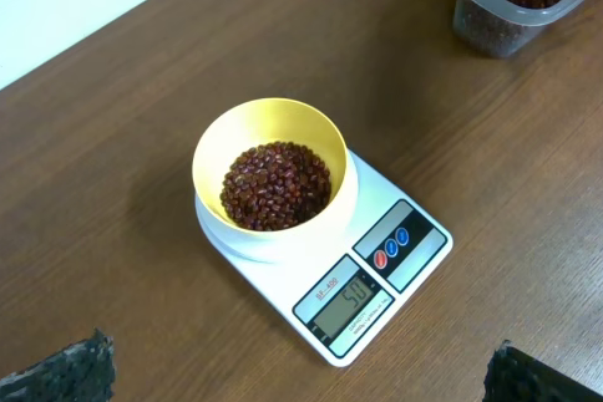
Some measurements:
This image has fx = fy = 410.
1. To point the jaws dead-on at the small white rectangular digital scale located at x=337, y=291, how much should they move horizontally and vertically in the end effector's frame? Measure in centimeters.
You'd move 2.6 centimeters right and 12.5 centimeters down.
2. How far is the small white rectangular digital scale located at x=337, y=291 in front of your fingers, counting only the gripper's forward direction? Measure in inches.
8.0 inches in the pointing direction.
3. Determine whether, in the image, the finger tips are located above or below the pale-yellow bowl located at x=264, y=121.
The finger tips appear below the pale-yellow bowl located at x=264, y=121 in the image.
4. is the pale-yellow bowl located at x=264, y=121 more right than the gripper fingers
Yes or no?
No.
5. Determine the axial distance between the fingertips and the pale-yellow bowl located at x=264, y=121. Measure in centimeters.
About 27.9 centimeters along the axis.
